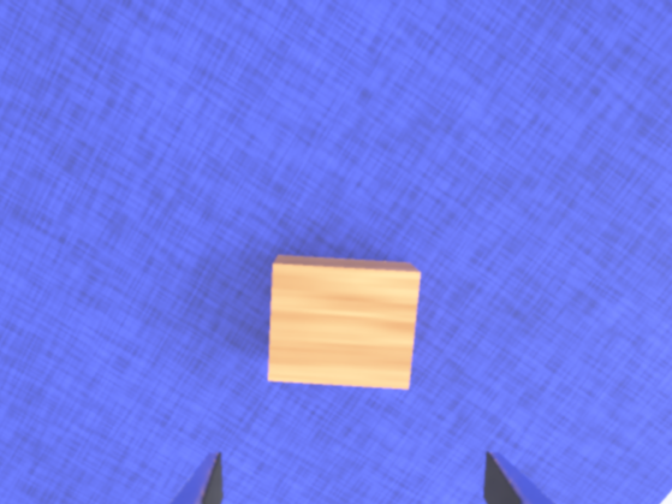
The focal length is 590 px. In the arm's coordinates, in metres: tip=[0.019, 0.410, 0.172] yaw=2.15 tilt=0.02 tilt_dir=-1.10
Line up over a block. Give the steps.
Block: pixel (343, 321)
Where the gripper would land: (341, 359)
Gap right in the picture ≈ 0.001 m
Gap up in the picture ≈ 0.016 m
Picture right, in the arm's axes = (cos(yaw), sin(yaw)) = (cos(2.15), sin(2.15)) = (-0.547, 0.837)
Picture up, in the arm's axes = (-sin(yaw), cos(yaw)) = (-0.837, -0.547)
Move = gap right × picture right + gap up × picture up = 0.001 × (-0.547, 0.837) + 0.016 × (-0.837, -0.547) = (-0.014, -0.008) m
Goal = tip + move = (0.019, 0.410) + (-0.014, -0.008) = (0.005, 0.402) m
Distance to move = √((-0.014)² + (-0.008)²) = 0.016 m
Lined up before the move (within 0.02 m)? 0.016 < 0.02, so yes
